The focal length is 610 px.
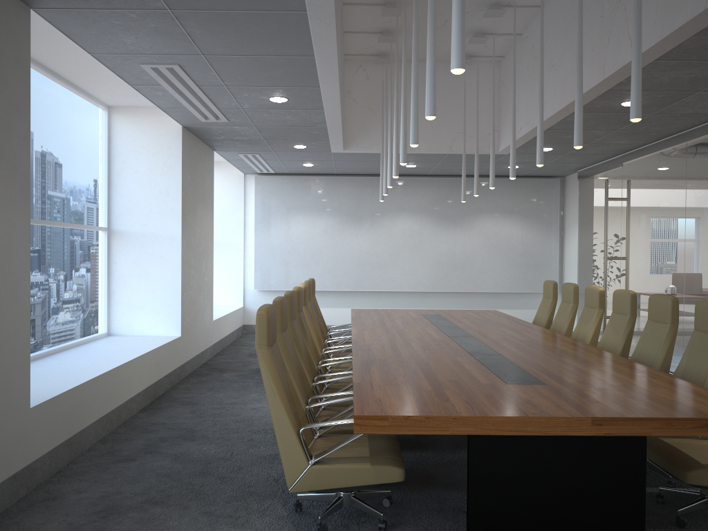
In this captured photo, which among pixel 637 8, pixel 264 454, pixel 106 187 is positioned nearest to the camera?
pixel 637 8

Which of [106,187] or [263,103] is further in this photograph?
[106,187]

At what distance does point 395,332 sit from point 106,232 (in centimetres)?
433

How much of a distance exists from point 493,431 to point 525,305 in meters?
10.7

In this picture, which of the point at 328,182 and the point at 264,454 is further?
the point at 328,182

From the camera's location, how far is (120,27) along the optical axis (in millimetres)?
4783

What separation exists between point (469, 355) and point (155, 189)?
523cm

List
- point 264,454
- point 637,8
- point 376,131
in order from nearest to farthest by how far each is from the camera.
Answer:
point 637,8 → point 264,454 → point 376,131

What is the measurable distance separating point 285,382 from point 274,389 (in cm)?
28

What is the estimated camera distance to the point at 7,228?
4152 mm

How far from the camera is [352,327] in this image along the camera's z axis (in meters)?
7.21

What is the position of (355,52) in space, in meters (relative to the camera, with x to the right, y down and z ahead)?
(0.02, -3.41, 9.83)

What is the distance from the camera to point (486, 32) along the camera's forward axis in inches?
350

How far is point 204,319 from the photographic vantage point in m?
9.83

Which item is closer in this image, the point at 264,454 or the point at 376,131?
the point at 264,454

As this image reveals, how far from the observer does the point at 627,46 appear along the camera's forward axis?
5512 millimetres

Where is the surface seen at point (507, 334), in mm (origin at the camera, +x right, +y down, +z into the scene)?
(1657, 752, 6634)

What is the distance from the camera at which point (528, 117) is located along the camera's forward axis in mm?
8563

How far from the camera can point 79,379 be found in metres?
5.49

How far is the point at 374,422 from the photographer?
10.6 ft

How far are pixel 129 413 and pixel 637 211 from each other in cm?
813

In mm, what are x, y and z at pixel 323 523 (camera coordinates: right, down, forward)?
(-192, 1611, 3826)

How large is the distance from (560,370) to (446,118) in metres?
6.52
